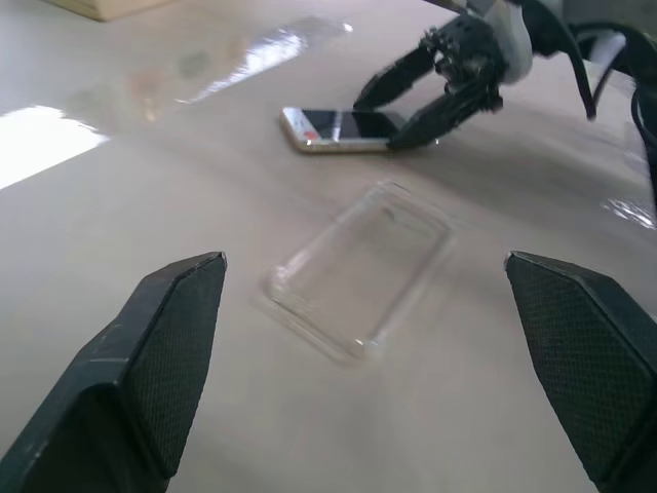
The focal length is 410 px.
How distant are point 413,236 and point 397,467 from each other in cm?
12.9

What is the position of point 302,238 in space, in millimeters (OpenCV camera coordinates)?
(-14, -5, 214)

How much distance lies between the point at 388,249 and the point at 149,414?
17.5 cm

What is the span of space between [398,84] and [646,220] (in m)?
0.22

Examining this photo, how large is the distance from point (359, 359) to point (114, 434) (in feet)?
0.40

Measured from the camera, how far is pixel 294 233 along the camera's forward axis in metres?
0.22

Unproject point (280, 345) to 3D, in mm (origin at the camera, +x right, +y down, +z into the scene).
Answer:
(-20, 40, 167)

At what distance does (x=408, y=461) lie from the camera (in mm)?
143

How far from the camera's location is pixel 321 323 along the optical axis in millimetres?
180

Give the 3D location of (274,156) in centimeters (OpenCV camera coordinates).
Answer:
(-3.5, -5.9, 26.2)

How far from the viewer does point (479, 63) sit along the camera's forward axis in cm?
28.0

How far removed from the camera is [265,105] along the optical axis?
30.5cm

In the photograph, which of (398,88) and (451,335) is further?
(398,88)

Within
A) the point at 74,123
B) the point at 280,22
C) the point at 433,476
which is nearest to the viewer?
the point at 433,476

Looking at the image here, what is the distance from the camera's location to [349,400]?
0.16m

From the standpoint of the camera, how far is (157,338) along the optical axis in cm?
6.4

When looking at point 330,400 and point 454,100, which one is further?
point 454,100

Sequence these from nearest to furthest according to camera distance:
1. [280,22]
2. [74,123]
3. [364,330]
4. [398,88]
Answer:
[364,330], [74,123], [398,88], [280,22]

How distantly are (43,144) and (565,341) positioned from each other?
0.887 ft

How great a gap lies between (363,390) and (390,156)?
0.599ft

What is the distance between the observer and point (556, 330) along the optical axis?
0.08 meters

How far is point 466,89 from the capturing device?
0.28 m

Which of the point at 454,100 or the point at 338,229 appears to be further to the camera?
the point at 454,100
